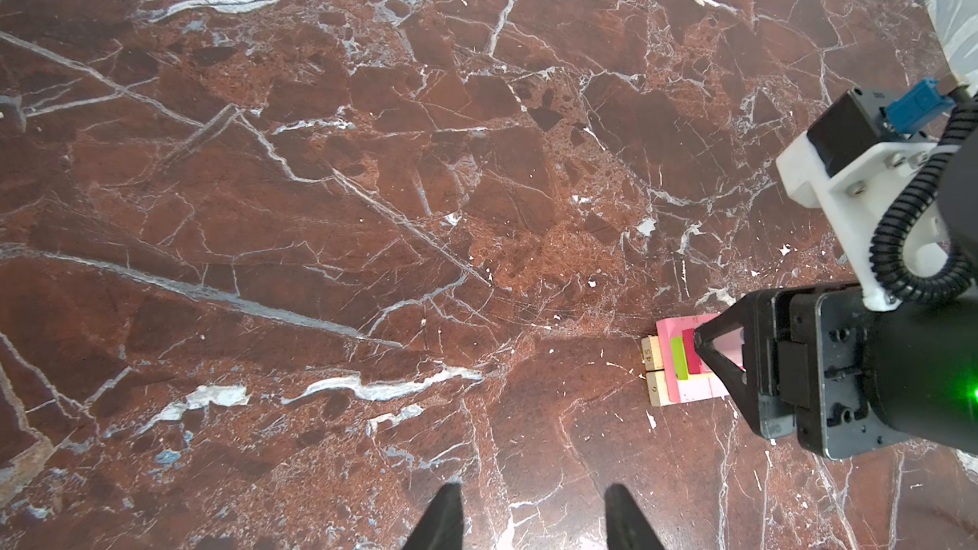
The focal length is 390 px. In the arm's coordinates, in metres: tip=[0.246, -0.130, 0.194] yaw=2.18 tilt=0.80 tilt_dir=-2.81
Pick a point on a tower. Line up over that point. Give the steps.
Tower: pixel (669, 364)
Spot straight below the gripper: (461, 449)
Error right in the picture: about 0.154 m
Error up in the picture: about 0.056 m
Picture right, in the arm's axes = (cos(yaw), sin(yaw)) = (cos(2.18), sin(2.18)) = (-0.572, 0.820)
Picture up, in the arm's axes = (-sin(yaw), cos(yaw)) = (-0.820, -0.572)
Move = error right * picture right + error up * picture up = 0.154 * (-0.572, 0.820) + 0.056 * (-0.820, -0.572) = (-0.134, 0.094) m
Target = tip + move = (0.246, -0.130) + (-0.134, 0.094) = (0.112, -0.036) m
Distance to move = sqrt((-0.134)^2 + 0.094^2) = 0.164 m
Lined up before moving (within 0.02 m)? 0.164 >= 0.02, so no
